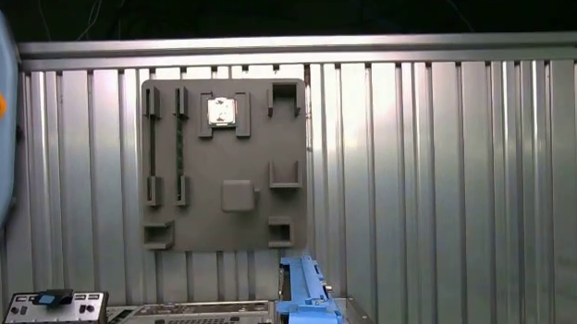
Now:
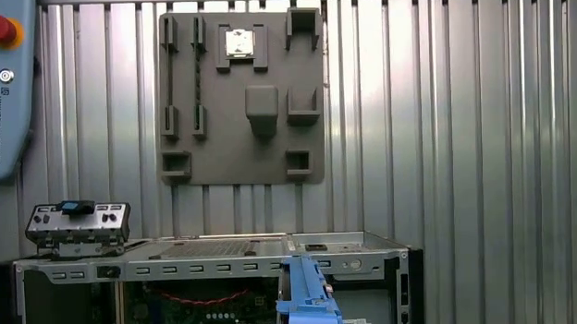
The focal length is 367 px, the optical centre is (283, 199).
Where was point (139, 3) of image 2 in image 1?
[121, 69]
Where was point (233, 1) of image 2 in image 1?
[216, 66]
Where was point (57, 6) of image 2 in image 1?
[40, 73]
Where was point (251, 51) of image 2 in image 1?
[232, 119]
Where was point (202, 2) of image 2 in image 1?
[184, 67]
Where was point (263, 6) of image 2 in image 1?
[246, 71]
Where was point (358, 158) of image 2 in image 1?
[341, 222]
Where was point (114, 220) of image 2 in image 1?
[91, 311]
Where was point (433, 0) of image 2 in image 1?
[416, 64]
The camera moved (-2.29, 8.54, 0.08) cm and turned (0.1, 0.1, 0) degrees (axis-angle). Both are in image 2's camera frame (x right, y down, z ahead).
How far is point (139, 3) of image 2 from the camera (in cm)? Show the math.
In image 1: (121, 69)
Lens distortion: small
With the camera's turn undone = (121, 69) rotated by (-0.1, -0.1, 0) degrees = (120, 70)
Shift in y = 70 − 3 = 67 px
Pixels from centre = 70 − 199 = -129 px
Depth = (focal length × move down − pixels from centre × move ahead) ÷ shift = (367 × 8.54 − (-129) × 0.08) ÷ 67 = (3134.18 − (-10.32)) ÷ 67 = 3144.5 ÷ 67 = 46.9 cm
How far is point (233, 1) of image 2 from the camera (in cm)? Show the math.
In image 1: (216, 66)
Lens distortion: small
With the camera's turn undone = (216, 66) rotated by (-0.1, -0.1, 0) degrees = (215, 67)
Shift in y = 67 − 1 = 66 px
Pixels from centre = 67 − 199 = -132 px
Depth = (focal length × move down − pixels from centre × move ahead) ÷ shift = (367 × 8.54 − (-132) × 0.08) ÷ 66 = (3134.18 − (-10.56)) ÷ 66 = 3144.74 ÷ 66 = 47.6 cm
